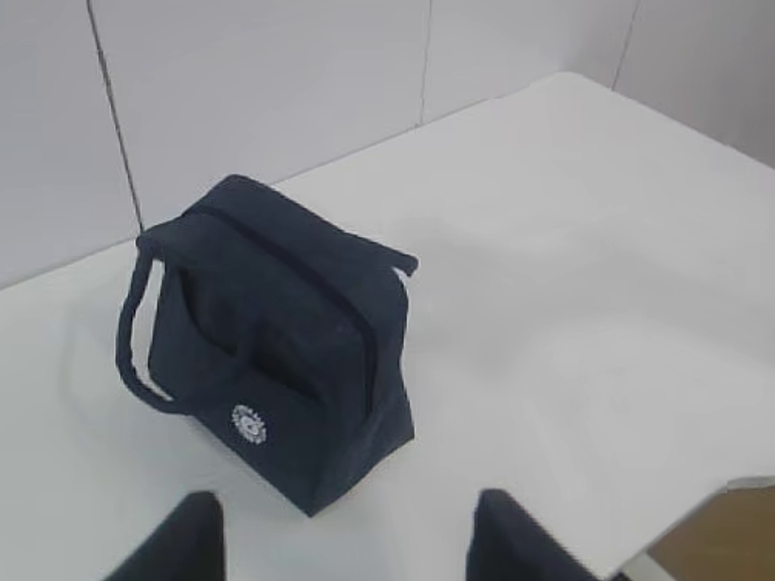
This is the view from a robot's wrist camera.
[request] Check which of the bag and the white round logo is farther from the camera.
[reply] The white round logo
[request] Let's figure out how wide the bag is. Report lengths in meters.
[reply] Approximately 0.248 metres
